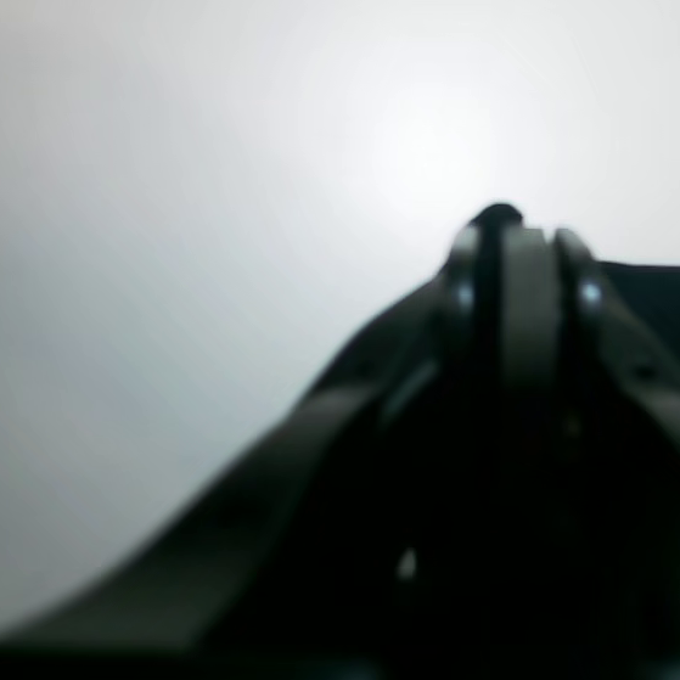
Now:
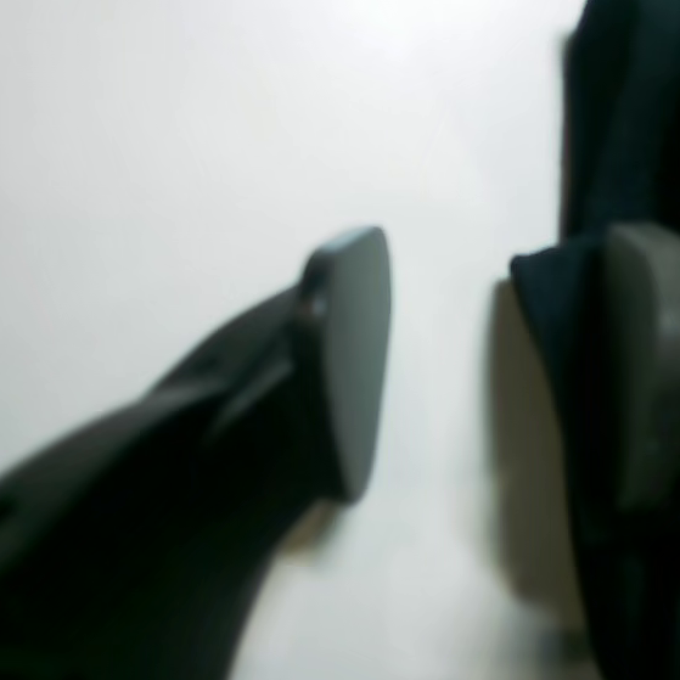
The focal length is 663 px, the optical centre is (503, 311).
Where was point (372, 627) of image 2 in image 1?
out of view
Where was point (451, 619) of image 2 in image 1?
out of view
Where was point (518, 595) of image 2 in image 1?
out of view
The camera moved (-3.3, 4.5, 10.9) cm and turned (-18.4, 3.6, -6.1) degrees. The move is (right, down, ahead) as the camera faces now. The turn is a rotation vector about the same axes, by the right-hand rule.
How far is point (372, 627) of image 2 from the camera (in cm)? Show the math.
In image 1: out of view, so can't triangulate
Estimated depth ≈ 13.1 cm
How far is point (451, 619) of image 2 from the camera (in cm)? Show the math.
In image 1: out of view, so can't triangulate
Estimated depth ≈ 13.5 cm
